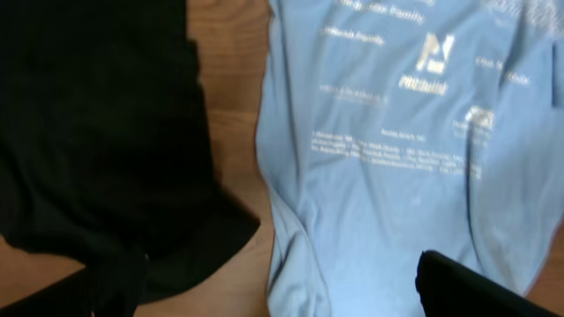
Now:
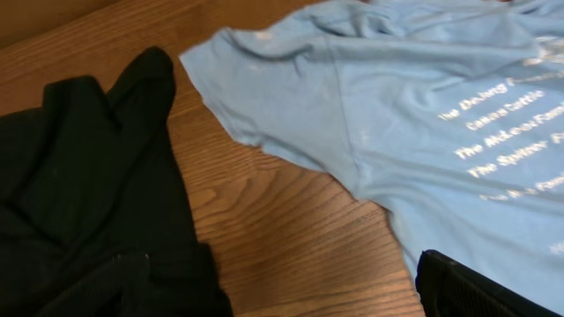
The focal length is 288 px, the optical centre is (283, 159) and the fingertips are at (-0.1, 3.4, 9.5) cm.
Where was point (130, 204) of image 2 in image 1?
out of view
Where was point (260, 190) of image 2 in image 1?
[257, 13]
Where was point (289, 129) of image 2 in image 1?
out of view
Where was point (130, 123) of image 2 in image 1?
out of view
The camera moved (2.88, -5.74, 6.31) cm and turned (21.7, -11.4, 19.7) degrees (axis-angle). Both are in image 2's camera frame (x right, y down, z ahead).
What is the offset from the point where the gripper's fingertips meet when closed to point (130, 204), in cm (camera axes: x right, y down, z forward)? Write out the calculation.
Same point in image 1: out of view, so can't triangulate
Depth by eye ≈ 29.0 cm
Right of the camera = (x - centre x) · depth / focal length = (130 - 283) · 29.0 / 288 = -15.4 cm
Down from the camera = (y - centre y) · depth / focal length = (204 - 159) · 29.0 / 288 = 4.5 cm
Offset = (right, down, depth) - fingertips = (-15.4, 4.5, 29.0) - (-0.1, 3.4, 9.5) = (-15.3, 1.1, 19.5) cm
Between the fingers? no
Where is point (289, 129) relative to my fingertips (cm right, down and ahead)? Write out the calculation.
Same point in image 1: out of view, so can't triangulate
Depth by eye ≈ 28.6 cm
Right of the camera = (x - centre x) · depth / focal length = (289 - 283) · 28.6 / 288 = 0.6 cm
Down from the camera = (y - centre y) · depth / focal length = (129 - 159) · 28.6 / 288 = -3.0 cm
Offset = (right, down, depth) - fingertips = (0.6, -3.0, 28.6) - (-0.1, 3.4, 9.5) = (0.7, -6.4, 19.1) cm
Between the fingers? no
